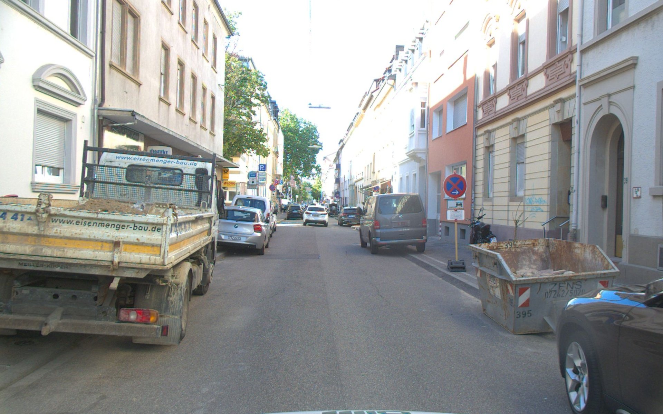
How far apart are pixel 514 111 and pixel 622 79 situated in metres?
5.76

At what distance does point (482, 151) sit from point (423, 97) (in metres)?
9.82

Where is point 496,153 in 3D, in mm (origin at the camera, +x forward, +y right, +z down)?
(18638, 5315, -1616)

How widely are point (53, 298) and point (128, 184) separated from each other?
13.9ft

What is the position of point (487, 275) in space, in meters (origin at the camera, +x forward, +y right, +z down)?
(8.59, 2.31, 1.05)

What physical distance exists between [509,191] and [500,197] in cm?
83

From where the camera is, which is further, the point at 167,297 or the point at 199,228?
the point at 199,228

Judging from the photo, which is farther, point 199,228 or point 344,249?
point 344,249

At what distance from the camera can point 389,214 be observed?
60.3ft

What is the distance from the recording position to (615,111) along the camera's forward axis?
1138 cm

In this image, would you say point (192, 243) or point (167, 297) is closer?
point (167, 297)

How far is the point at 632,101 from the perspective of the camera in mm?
10693

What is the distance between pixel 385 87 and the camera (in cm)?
4405

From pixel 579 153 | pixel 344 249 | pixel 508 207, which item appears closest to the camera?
pixel 579 153

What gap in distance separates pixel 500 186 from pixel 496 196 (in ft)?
1.73

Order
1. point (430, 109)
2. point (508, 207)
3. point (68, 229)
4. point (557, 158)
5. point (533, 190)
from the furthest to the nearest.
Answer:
point (430, 109), point (508, 207), point (533, 190), point (557, 158), point (68, 229)

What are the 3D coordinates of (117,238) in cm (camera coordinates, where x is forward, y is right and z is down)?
(470, -184, 28)

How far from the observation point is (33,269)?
4.76 m

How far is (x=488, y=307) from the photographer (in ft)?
28.6

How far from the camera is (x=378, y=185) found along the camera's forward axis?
48.8m

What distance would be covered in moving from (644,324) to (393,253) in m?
15.9

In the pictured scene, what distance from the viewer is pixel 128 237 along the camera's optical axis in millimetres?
4729

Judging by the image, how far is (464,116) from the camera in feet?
76.3
